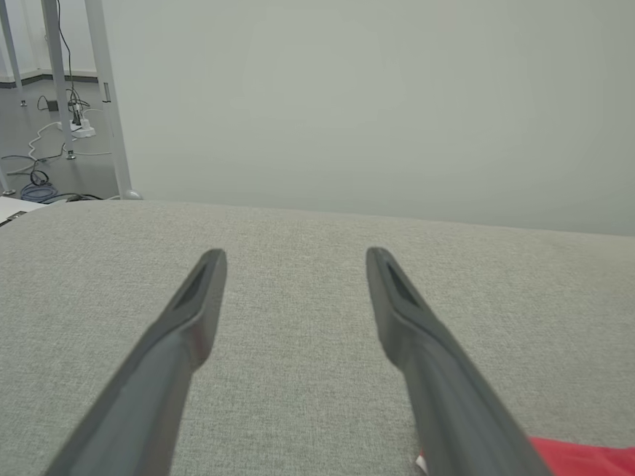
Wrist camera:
camera distance difference pixel (x=510, y=170) vs pixel (x=452, y=282) (cm): 32.6
pixel (x=283, y=14) z-depth (cm): 53.4
closest to lens, pixel (x=493, y=78) or pixel (x=261, y=274): pixel (x=261, y=274)
pixel (x=493, y=59) camera range (cm): 57.7
camera-to-pixel (x=6, y=177) distance (cm): 110.2
